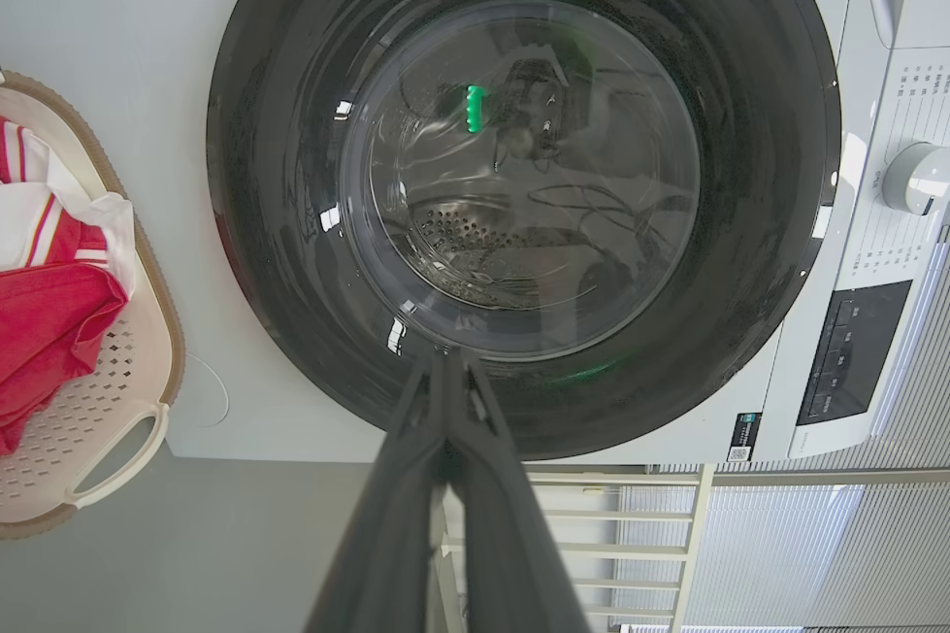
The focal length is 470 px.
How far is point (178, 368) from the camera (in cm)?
42.4
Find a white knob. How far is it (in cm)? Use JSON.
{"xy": [924, 173], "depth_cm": 31.0}
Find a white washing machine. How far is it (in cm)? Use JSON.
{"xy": [519, 149], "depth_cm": 37.9}
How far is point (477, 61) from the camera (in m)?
0.357
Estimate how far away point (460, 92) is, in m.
0.368
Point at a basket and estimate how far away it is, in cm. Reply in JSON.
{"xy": [6, 495], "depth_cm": 31.2}
